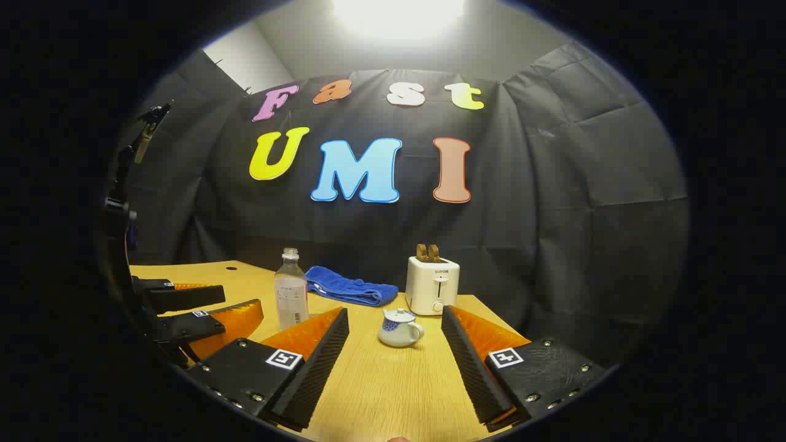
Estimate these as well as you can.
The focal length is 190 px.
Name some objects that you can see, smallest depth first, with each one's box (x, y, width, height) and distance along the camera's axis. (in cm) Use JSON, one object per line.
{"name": "clear plastic bottle", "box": [274, 248, 34, 82], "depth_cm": 27.7}
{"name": "white blue teapot", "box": [378, 308, 46, 39], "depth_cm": 31.5}
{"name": "white toaster", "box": [405, 257, 54, 59], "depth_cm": 47.0}
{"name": "blue towel", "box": [306, 266, 93, 40], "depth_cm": 63.5}
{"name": "yellow letter U", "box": [249, 127, 60, 53], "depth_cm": 71.2}
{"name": "blue letter M", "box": [311, 138, 91, 65], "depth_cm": 73.7}

